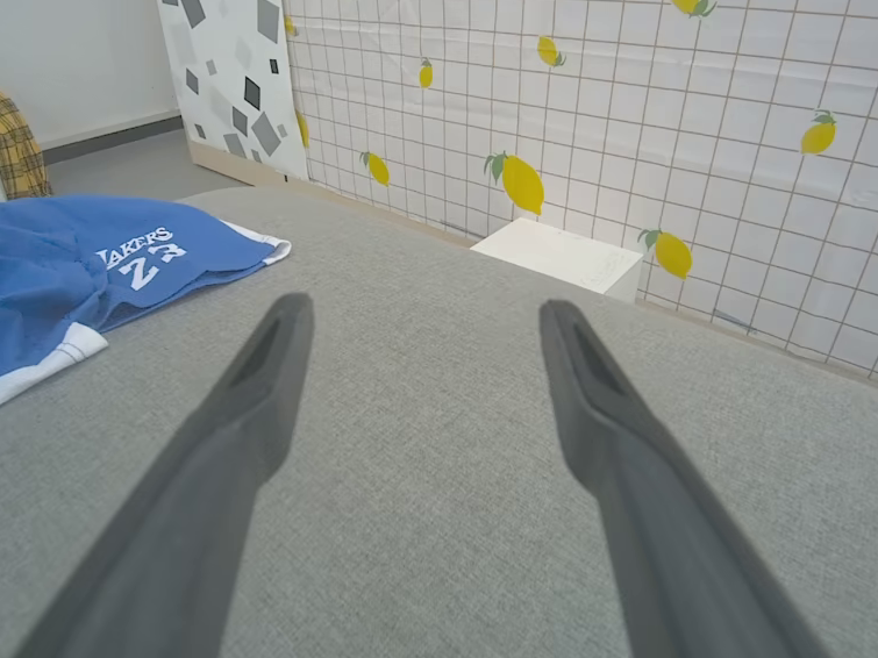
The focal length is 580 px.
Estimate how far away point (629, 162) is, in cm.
81.2
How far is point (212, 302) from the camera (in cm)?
36.7
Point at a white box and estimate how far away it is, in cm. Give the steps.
Position in the image: (556, 256)
Opposite edges: (492, 234), (636, 278)
Apparent size = sqrt((636 - 492)^2 + (278 - 234)^2) = 151 px
Actual size: about 22.5 cm
Depth = focal length * actual size / apparent size = 580 * 22.5 / 151 = 86.4 cm
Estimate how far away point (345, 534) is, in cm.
21.7
